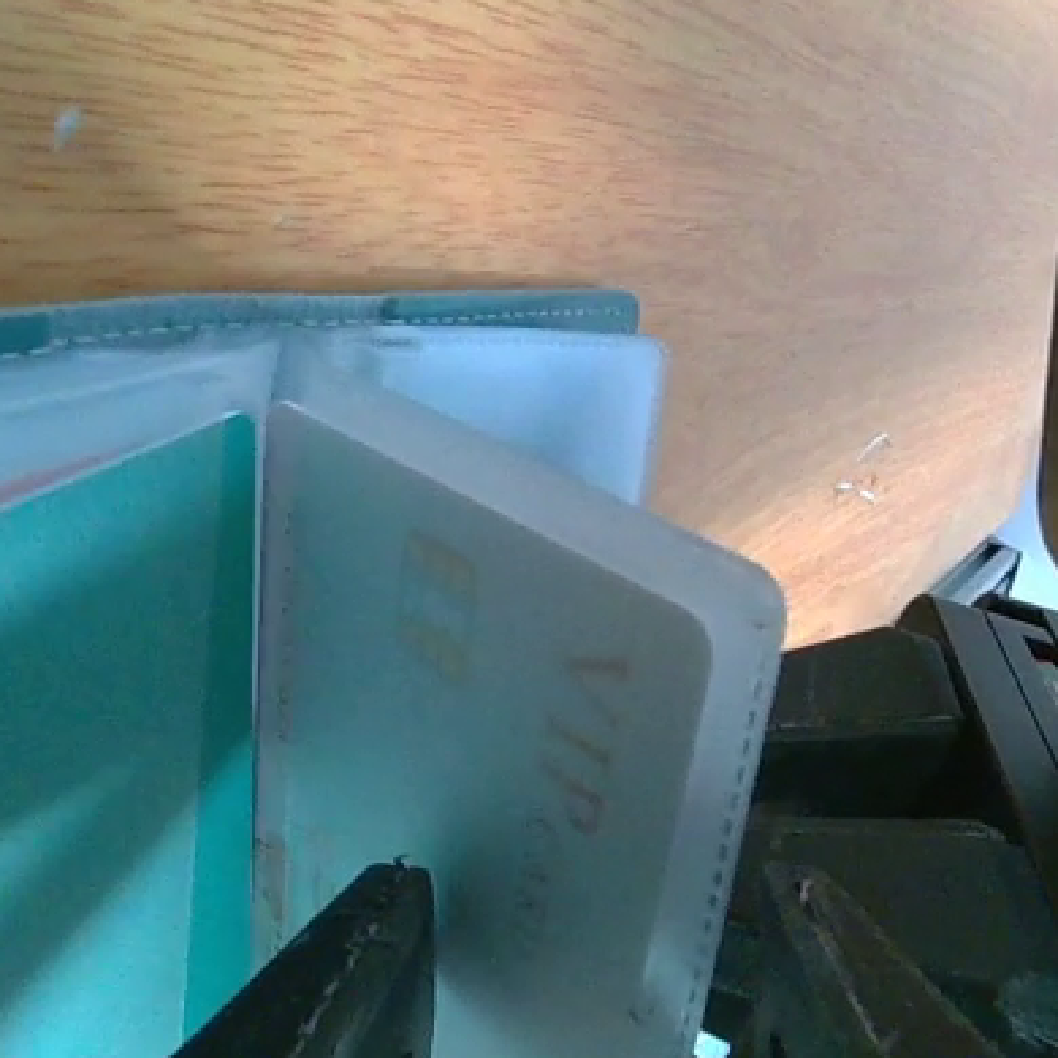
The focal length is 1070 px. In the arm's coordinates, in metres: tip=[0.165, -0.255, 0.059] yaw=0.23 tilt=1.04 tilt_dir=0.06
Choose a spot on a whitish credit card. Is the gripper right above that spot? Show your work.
Whitish credit card: pixel (516, 774)
Going straight down, the gripper lands at: (333, 786)
Gap right in the picture: about -0.004 m
Gap up in the picture: about 0.019 m
Picture right, in the arm's axes = (cos(yaw), sin(yaw)) = (cos(0.23), sin(0.23)) = (0.974, 0.228)
Picture up, in the arm's axes = (-sin(yaw), cos(yaw)) = (-0.228, 0.974)
Move = gap right * picture right + gap up * picture up = -0.004 * (0.974, 0.228) + 0.019 * (-0.228, 0.974) = (-0.008, 0.018) m
Target = tip + move = (0.165, -0.255) + (-0.008, 0.018) = (0.157, -0.237) m
Distance to move = sqrt((-0.008)^2 + 0.018^2) = 0.01970 m
Lined up (within 0.02 m)? 0.01970 < 0.02, so yes
